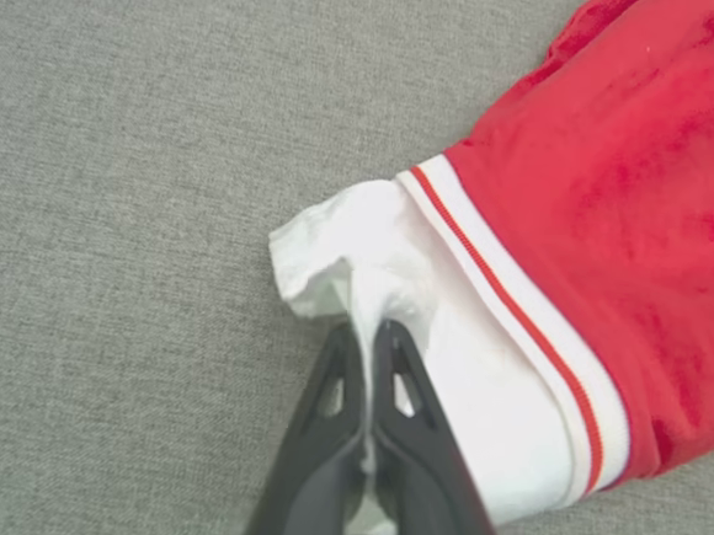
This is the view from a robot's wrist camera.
Q: The spot at (20, 106) or the spot at (623, 215), farther from camera?
A: spot at (623, 215)
Q: The spot at (225, 182) or the spot at (401, 423), farther from camera?
A: spot at (225, 182)
Q: is the spot at (316, 242) further away than 40 cm from cam
A: No
